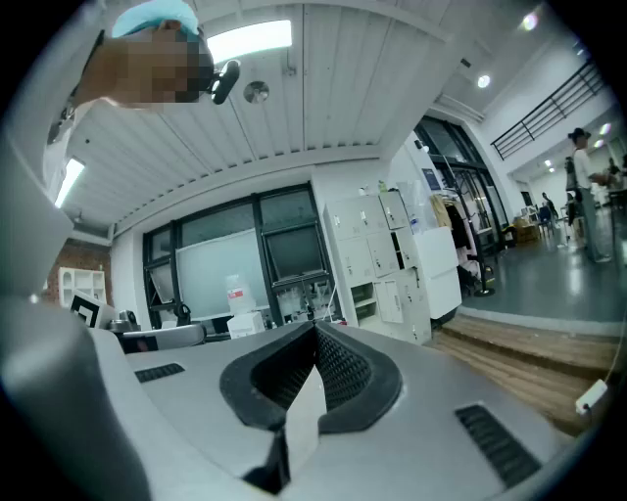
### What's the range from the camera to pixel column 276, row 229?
7.0 ft

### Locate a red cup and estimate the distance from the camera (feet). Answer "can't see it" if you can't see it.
can't see it

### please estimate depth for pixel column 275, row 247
7.3 ft

